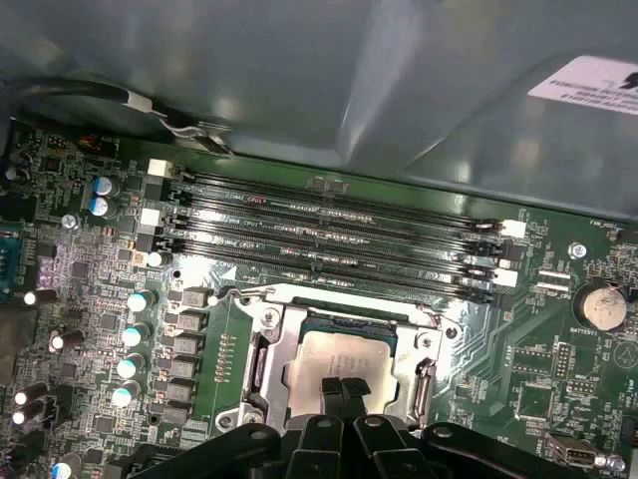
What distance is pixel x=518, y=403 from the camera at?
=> The camera is 18.1 cm from pixel x=518, y=403.
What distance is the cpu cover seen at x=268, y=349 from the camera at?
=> The camera is 17.1 cm from the cpu cover seen at x=268, y=349.
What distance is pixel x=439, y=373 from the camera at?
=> The camera is 18.0 cm from pixel x=439, y=373.
